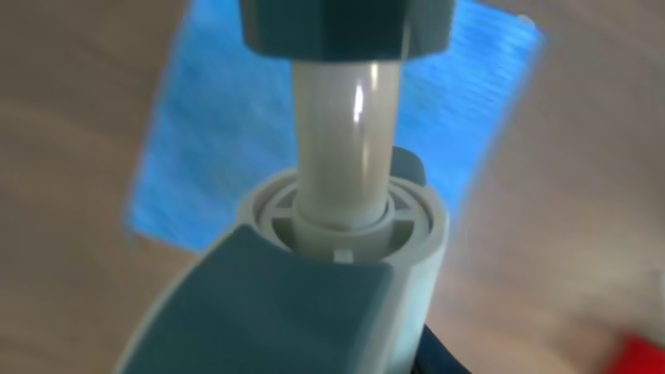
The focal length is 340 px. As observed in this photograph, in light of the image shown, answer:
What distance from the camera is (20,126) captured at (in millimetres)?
287

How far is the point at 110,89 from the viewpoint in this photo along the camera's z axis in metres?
0.289

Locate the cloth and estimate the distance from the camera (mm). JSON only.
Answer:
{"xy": [217, 135], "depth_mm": 303}

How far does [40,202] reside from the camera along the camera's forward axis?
30.0cm

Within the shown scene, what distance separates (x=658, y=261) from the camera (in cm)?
37.6

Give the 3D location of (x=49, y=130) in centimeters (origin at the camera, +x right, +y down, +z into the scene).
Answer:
(-24.0, -5.0, 29.0)

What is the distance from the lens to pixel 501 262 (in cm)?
35.6

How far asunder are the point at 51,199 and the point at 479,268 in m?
0.420

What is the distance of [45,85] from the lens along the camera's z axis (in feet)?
0.929

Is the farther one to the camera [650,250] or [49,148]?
[650,250]

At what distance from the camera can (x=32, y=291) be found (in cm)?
31.5

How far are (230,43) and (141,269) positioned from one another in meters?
0.226

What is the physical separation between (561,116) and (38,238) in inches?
20.20

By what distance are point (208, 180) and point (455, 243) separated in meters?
0.253

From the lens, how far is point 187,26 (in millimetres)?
284

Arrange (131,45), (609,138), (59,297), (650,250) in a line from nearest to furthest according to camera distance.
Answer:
(131,45), (59,297), (609,138), (650,250)

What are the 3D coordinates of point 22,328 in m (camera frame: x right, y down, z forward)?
(-0.290, 0.135, 0.321)

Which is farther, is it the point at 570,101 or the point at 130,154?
the point at 570,101
